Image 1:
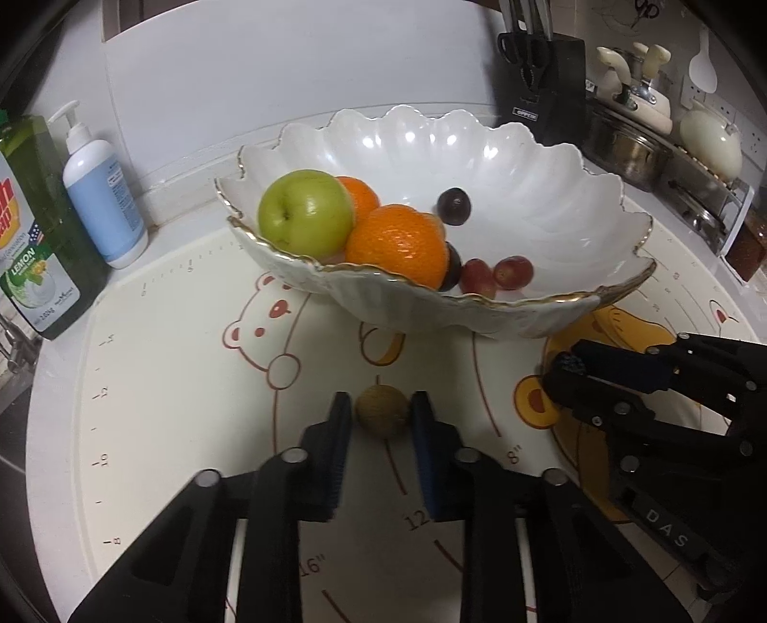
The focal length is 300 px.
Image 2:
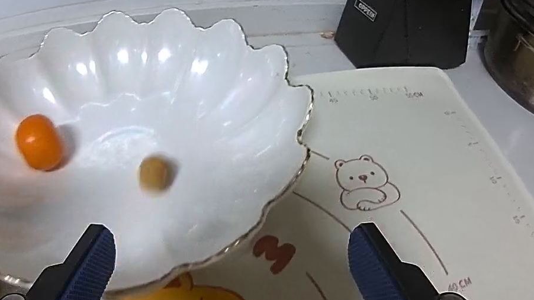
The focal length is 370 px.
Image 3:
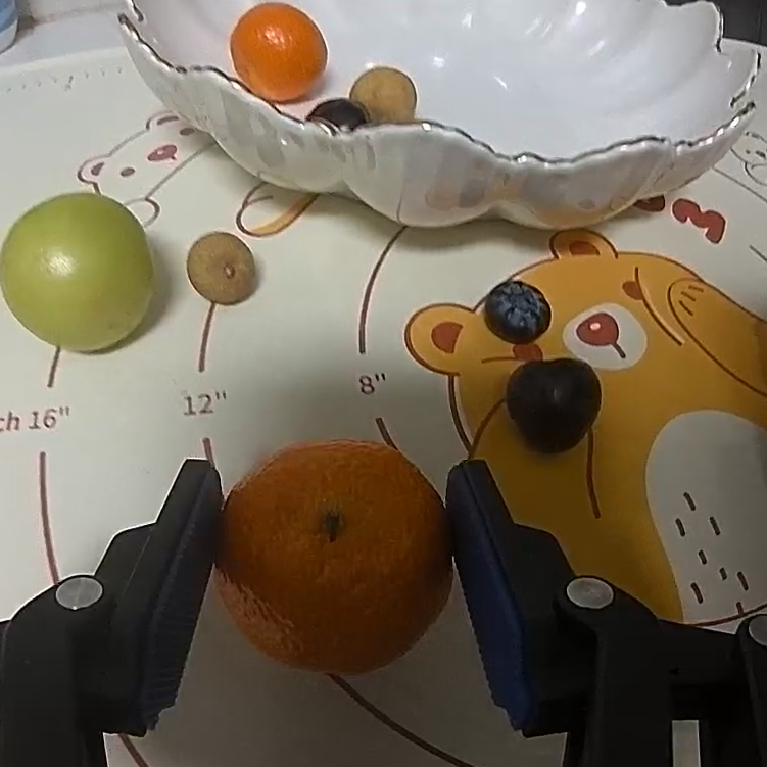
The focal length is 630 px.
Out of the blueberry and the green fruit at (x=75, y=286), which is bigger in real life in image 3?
The green fruit
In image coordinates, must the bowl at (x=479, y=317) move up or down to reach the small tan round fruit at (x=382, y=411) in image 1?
Down
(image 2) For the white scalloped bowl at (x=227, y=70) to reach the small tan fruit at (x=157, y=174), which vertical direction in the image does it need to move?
Down
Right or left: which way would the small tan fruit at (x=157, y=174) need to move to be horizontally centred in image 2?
Right
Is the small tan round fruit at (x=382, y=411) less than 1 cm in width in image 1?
Nope
